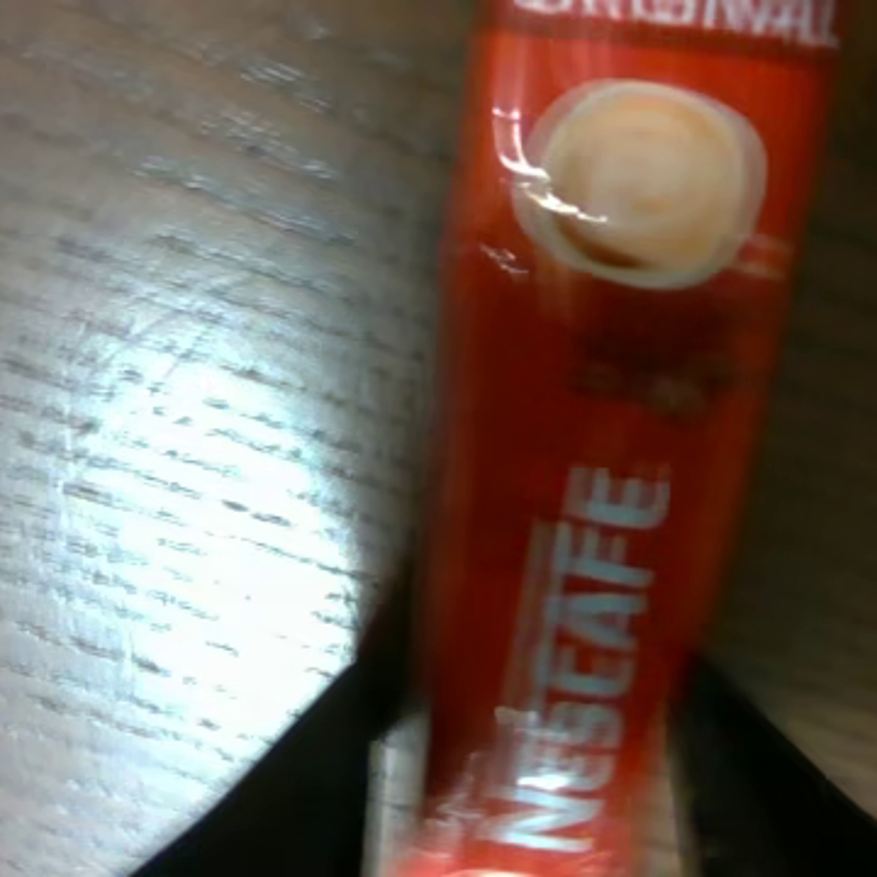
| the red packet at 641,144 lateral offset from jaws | 1 centimeter to the right |
